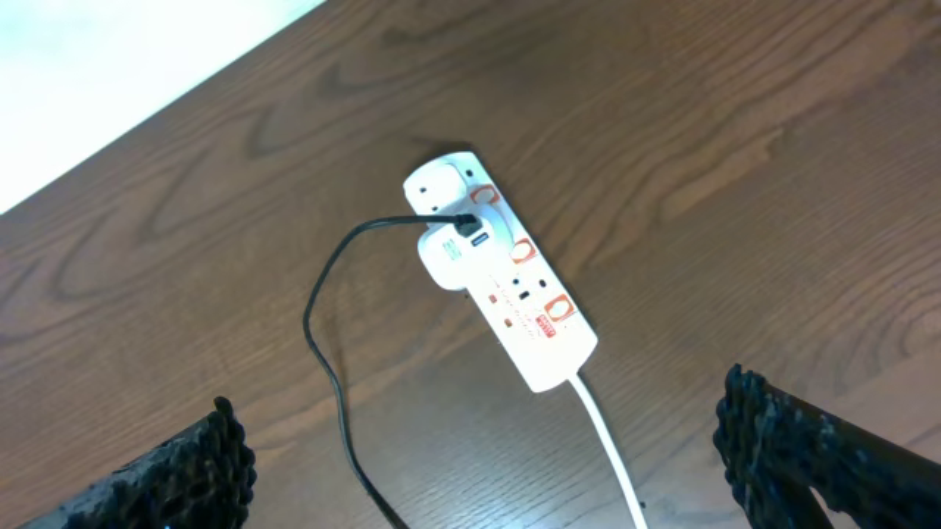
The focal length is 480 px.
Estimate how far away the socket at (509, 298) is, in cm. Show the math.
Physical size ≈ 20.8 cm
Edge pixels: (420, 166), (565, 380)
Apparent size = √((565 - 420)² + (380 - 166)²) = 258 px
Depth = focal length · physical size / apparent size = 480 · 20.8 / 258 = 38.7 cm
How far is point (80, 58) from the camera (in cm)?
38.8
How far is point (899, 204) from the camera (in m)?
0.373
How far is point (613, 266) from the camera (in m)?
0.396
